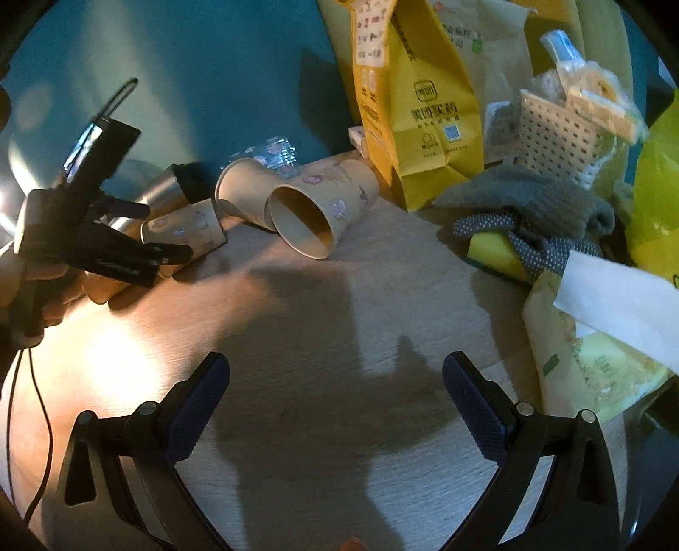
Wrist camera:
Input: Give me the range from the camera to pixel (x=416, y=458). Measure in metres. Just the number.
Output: 0.112
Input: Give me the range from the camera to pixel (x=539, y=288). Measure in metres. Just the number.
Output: 0.119
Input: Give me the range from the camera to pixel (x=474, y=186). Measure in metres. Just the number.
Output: 0.175
